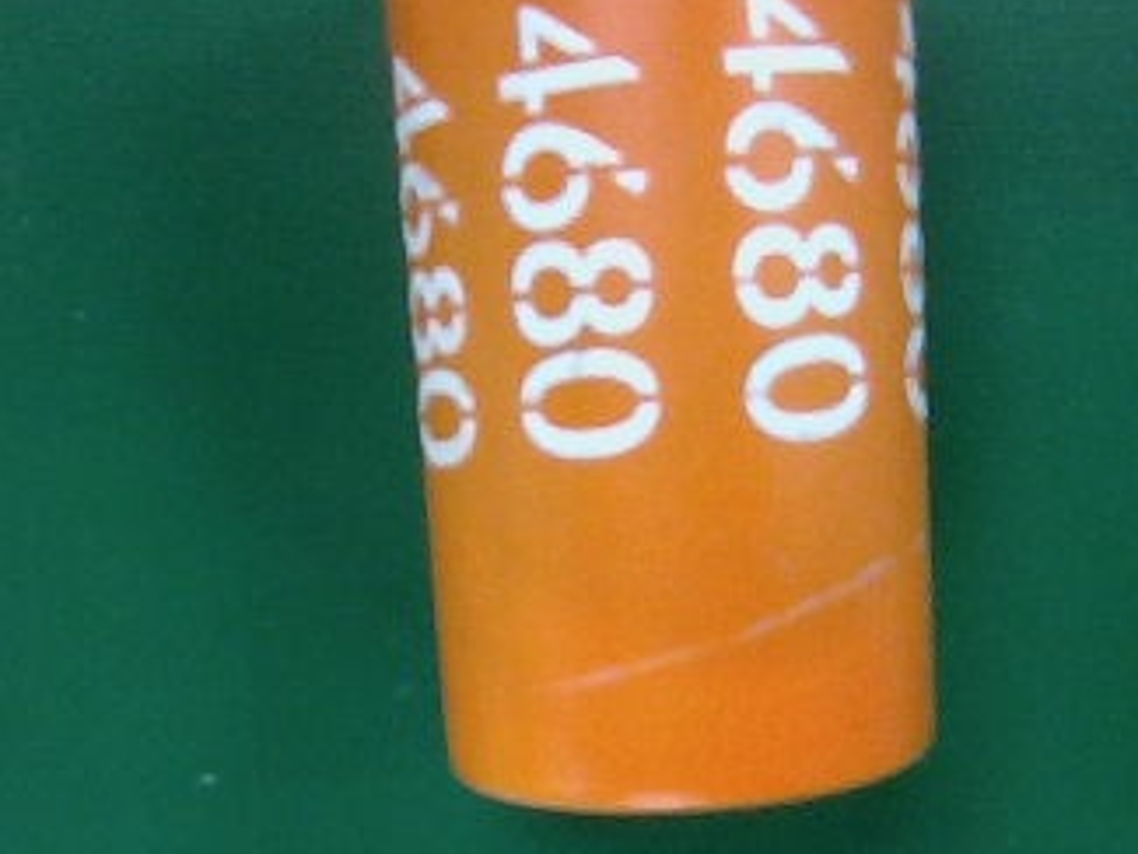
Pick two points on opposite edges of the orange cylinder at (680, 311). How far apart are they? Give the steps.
Physical size: about 4.5 cm
Edge pixels: (412, 323), (923, 301)
Size in the image = sqrt((923 - 412)^2 + (323 - 301)^2) = 511 px
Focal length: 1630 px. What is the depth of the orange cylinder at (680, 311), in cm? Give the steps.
Depth = focal length * physical size / size in the image = 1630 * 4.5 / 511 = 14.4 cm
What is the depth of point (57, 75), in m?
0.163
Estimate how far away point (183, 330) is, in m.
0.168
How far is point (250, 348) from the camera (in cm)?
16.8
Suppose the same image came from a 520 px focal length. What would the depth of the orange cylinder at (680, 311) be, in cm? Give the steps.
Depth = focal length * physical size / size in the image = 520 * 4.5 / 511 = 4.6 cm
